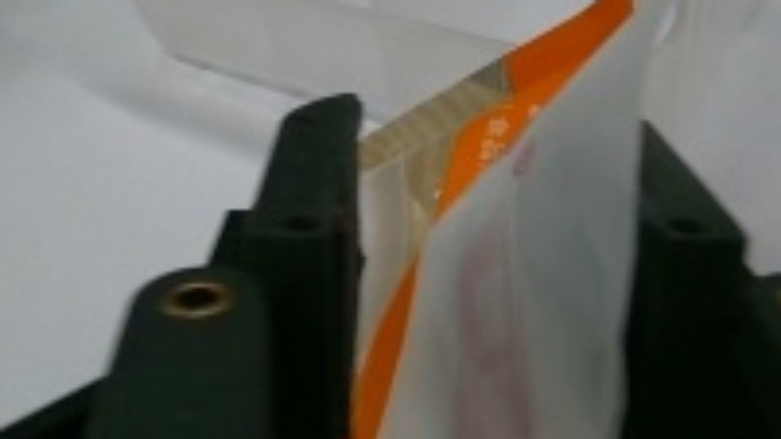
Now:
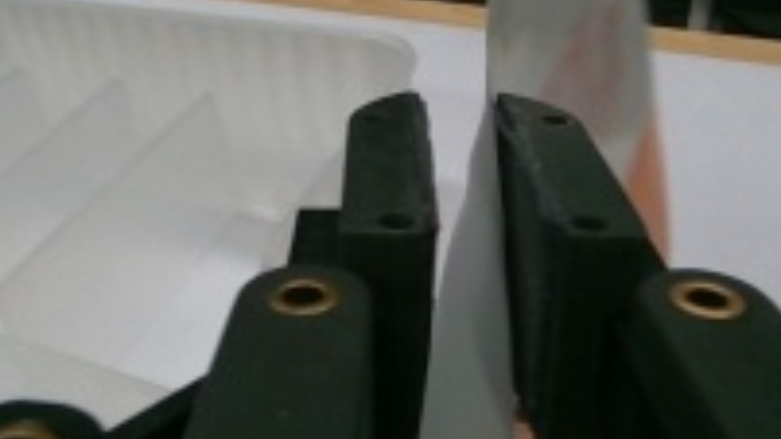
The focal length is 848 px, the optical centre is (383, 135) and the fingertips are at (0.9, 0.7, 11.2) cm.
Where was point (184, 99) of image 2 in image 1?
out of view
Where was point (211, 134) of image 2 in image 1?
out of view
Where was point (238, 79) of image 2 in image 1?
out of view
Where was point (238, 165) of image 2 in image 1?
out of view
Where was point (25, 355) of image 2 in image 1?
[393, 31]
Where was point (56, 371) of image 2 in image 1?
[424, 48]
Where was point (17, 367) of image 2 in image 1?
[380, 50]
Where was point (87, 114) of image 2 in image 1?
out of view
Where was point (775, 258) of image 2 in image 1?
out of view
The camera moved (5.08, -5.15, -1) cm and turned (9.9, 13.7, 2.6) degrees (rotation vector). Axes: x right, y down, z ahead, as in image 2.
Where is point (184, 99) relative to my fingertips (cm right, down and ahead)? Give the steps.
Same point in image 1: out of view, so can't triangulate
Estimated depth ≈ 35.6 cm
Right of the camera = (x - centre x) × depth / focal length = (184 - 383) × 35.6 / 848 = -8.4 cm
Down from the camera = (y - centre y) × depth / focal length = (99 - 135) × 35.6 / 848 = -1.5 cm
From the fingertips = (right, down, depth) - fingertips = (-8.4, -1.5, 35.6) - (0.9, 0.7, 11.2) = (-9.3, -2.2, 24.4) cm
Would closing now pinch that exact spot? no
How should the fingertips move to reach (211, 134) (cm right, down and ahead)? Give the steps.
Same point in image 1: out of view, so can't triangulate
Estimated depth ≈ 34.6 cm
Right of the camera = (x - centre x) × depth / focal length = (211 - 383) × 34.6 / 848 = -7.0 cm
Down from the camera = (y - centre y) × depth / focal length = (134 - 135) × 34.6 / 848 = 0.0 cm
From the fingertips = (right, down, depth) - fingertips = (-7.0, 0.0, 34.6) - (0.9, 0.7, 11.2) = (-7.9, -0.7, 23.4) cm
Would closing now pinch that exact spot? no
